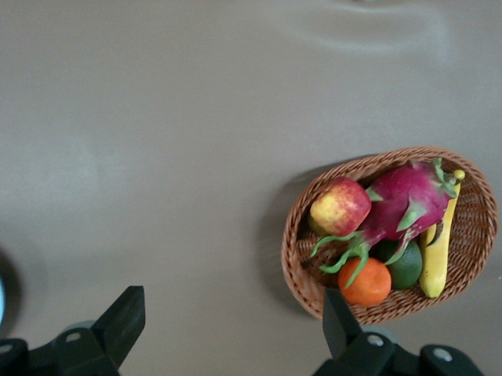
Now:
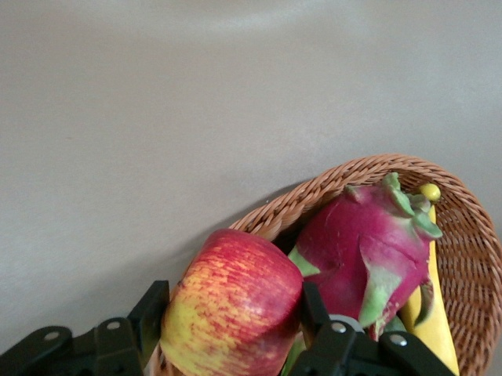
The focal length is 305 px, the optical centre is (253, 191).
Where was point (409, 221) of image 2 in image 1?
[440, 184]
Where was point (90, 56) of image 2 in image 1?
[275, 51]
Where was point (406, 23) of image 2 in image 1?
[484, 59]
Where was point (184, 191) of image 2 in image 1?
[309, 142]
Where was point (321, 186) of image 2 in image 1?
[394, 157]
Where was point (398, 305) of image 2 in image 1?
[420, 227]
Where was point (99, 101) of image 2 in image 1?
[275, 79]
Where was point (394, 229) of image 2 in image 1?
[430, 186]
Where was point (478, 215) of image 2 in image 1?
[489, 200]
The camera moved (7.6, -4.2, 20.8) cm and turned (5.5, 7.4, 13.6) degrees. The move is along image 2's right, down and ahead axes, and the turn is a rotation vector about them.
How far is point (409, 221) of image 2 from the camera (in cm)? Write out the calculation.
Match in image 1: (440, 184)
Lens distortion: small
Corrected for the turn = (440, 184) rotated by (-5.5, -7.4, -13.6) degrees = (386, 176)
Parallax in y = 176 - 221 = -45 px
Pixels from centre = 176 - 191 = -15 px
Depth = (focal length * move down - pixels from centre * move ahead) / parallax = (305 * (-4.2) - (-15) * 20.8) / (-45) = (-1281 - (-312)) / (-45) = -969 / (-45) = 21.5 cm
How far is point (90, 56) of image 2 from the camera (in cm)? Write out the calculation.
Match in image 1: (275, 51)
Lens distortion: small
Corrected for the turn = (275, 51) rotated by (-5.5, -7.4, -13.6) degrees = (207, 88)
Parallax in x = 207 - 90 = 117 px
Pixels from centre = 207 - 253 = -46 px
Depth = (focal length * move right - pixels from centre * move ahead) / parallax = (305 * 7.6 - (-46) * 20.8) / 117 = (2318 - (-956.8)) / 117 = 3274.8 / 117 = 28.0 cm
